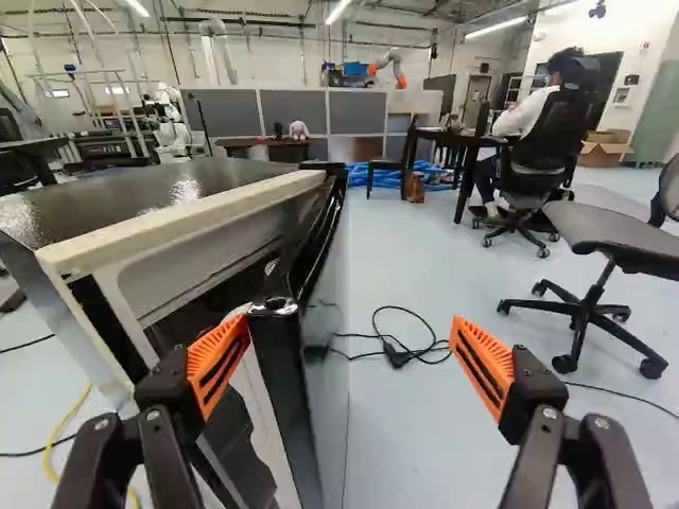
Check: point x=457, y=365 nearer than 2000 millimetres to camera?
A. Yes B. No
A
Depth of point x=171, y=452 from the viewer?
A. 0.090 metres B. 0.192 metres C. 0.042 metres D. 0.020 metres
A
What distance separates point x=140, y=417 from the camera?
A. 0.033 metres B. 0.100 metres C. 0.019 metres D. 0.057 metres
B
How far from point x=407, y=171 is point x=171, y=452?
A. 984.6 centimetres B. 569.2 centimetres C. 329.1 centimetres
C
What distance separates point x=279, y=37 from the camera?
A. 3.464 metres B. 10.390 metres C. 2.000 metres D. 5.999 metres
D
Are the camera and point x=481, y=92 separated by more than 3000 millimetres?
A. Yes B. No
A
